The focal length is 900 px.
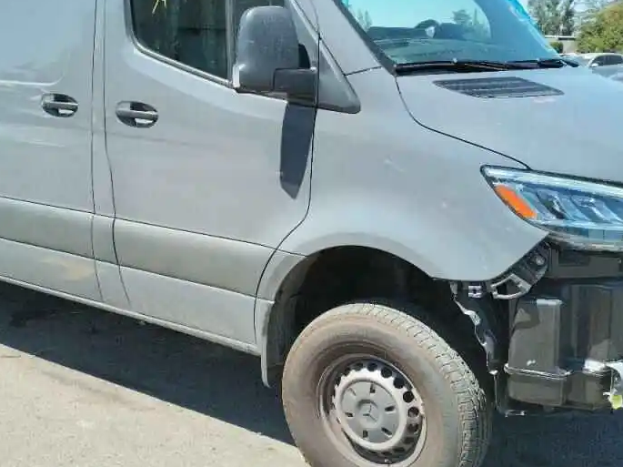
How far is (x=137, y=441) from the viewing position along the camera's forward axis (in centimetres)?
419

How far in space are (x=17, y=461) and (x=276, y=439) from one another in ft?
3.89

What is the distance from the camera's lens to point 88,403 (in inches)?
181

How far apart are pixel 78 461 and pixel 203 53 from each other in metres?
1.86

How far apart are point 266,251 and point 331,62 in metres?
0.81

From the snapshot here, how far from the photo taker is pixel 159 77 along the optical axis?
12.8ft

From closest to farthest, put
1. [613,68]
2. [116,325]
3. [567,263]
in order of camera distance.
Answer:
[567,263]
[116,325]
[613,68]

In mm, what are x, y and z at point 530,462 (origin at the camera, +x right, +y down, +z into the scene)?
(966, 1014, 4158)

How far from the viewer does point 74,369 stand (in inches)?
199

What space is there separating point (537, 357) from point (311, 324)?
919 mm

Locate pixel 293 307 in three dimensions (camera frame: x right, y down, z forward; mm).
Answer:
(-80, 312, 3863)

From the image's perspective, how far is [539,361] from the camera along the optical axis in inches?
126

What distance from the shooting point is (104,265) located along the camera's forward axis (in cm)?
426

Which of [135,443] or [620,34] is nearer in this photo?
[135,443]

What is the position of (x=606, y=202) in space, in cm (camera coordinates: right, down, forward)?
(99, -11, 316)

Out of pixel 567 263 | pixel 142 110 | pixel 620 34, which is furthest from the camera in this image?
pixel 620 34

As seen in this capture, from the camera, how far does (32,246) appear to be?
455cm

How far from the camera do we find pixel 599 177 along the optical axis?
314 cm

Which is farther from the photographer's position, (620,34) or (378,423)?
(620,34)

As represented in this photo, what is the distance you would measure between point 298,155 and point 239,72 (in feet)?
1.32

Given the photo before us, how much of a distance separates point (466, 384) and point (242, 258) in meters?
1.04

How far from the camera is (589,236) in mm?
3120

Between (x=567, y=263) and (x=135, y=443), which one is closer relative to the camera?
(x=567, y=263)
